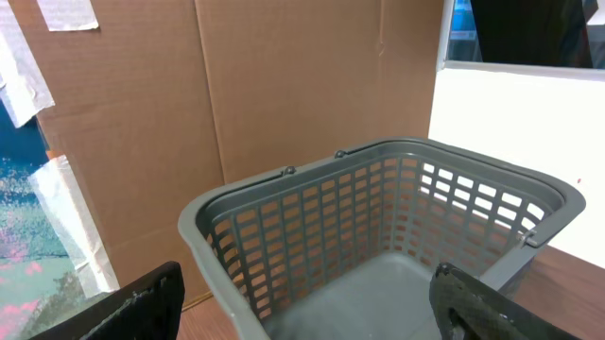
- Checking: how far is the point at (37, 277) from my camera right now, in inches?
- 16.2in.
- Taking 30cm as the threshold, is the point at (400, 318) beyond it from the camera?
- Yes.
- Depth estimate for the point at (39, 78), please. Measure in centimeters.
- 34.3cm.
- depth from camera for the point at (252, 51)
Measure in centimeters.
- 48.1cm.
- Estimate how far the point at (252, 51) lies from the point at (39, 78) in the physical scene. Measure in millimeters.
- 271mm.
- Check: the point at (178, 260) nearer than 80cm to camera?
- Yes.
